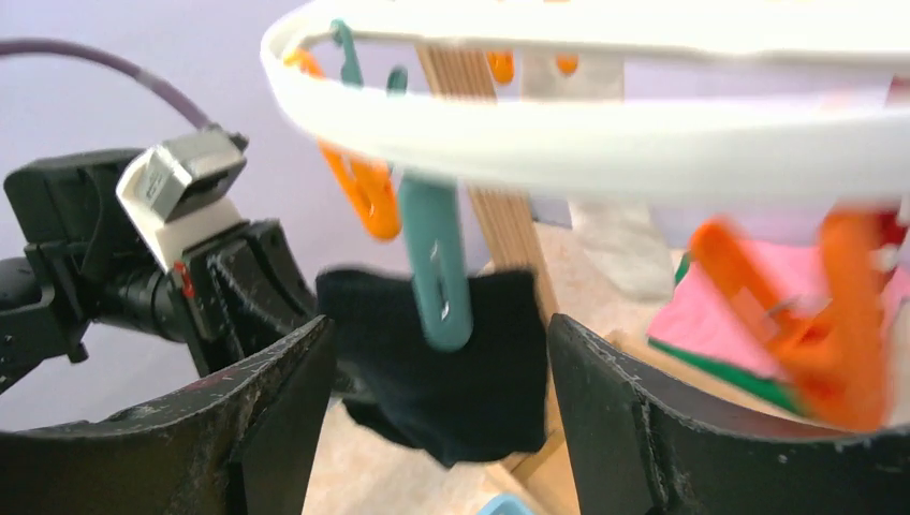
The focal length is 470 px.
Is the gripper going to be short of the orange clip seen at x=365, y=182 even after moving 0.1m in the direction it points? No.
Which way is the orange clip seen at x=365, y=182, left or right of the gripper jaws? left
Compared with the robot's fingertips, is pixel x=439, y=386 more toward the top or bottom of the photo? Bottom.
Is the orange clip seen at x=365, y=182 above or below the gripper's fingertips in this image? Above.
